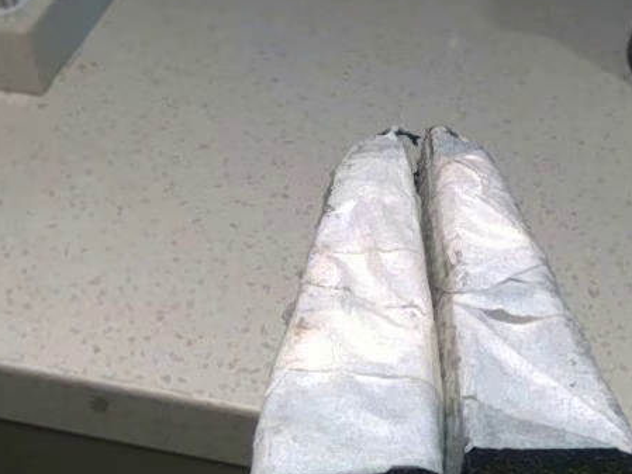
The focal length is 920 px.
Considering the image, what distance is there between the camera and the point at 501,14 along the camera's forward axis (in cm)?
56.5

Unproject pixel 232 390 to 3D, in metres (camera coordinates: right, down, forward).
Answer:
(-0.033, 0.060, 0.363)

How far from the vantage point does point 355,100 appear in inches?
19.68

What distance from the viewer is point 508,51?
1.758ft

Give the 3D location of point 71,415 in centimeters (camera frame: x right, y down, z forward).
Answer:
(-10.1, 7.3, 38.5)

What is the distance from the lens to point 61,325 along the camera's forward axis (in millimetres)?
387

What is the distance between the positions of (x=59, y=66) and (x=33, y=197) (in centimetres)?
10.4

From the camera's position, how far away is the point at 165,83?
51.0 centimetres

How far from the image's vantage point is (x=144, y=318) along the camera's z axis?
0.39 m

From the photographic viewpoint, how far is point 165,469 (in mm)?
412

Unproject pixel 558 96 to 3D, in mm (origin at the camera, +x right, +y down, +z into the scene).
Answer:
(132, -78, 502)

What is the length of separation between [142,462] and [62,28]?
0.25 m

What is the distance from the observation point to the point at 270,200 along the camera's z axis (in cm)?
44.2

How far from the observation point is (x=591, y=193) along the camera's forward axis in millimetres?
445
